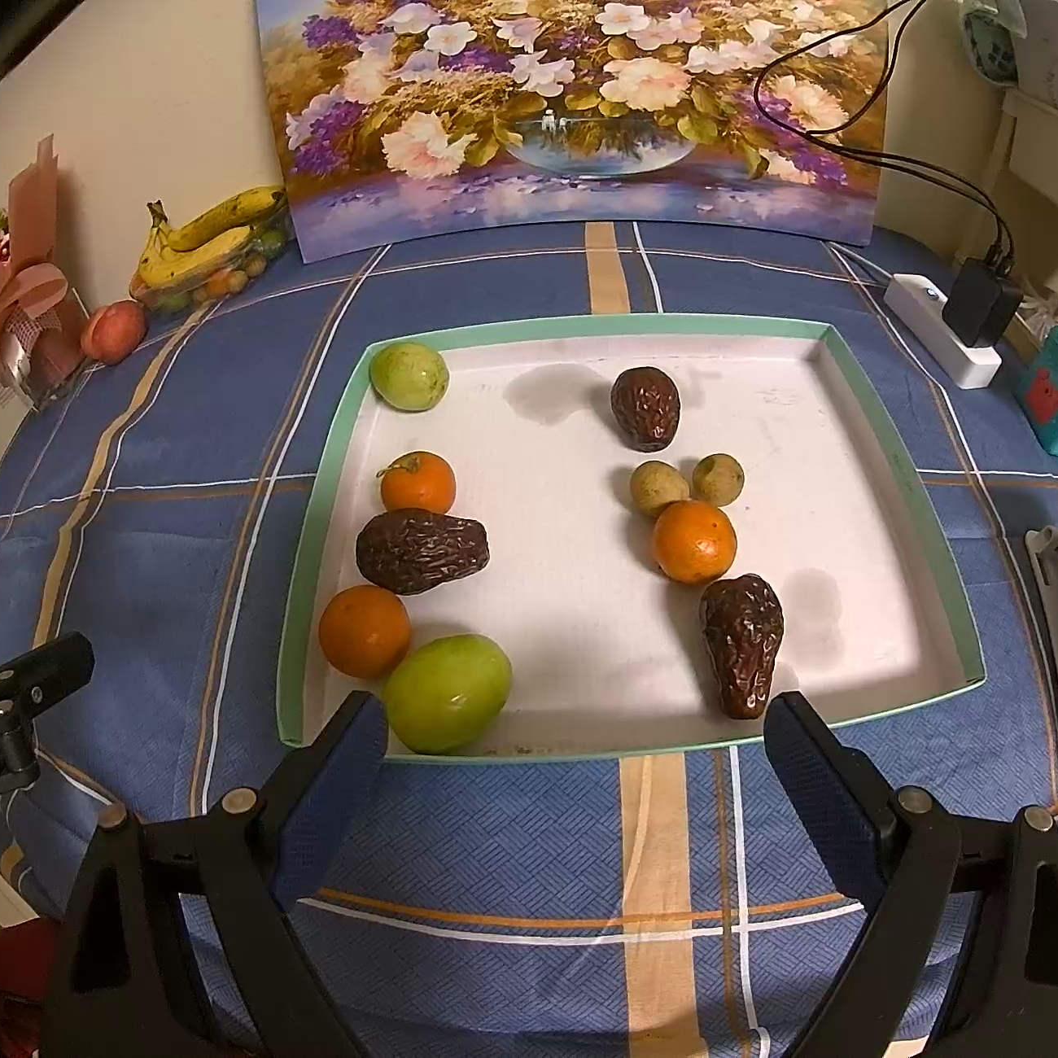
**Question:** Could you tell me the width of the dark brown wrinkled fruit at (409,548)?
**Answer:** 3.4 cm

**Question:** How much distance separates the camera from the green fruit at (445,692)?
**Answer:** 16.3 cm

**Question:** Please tell me whether the white tray or the dark brown wrinkled fruit at (409,548) is farther from the camera.
**Answer:** The white tray

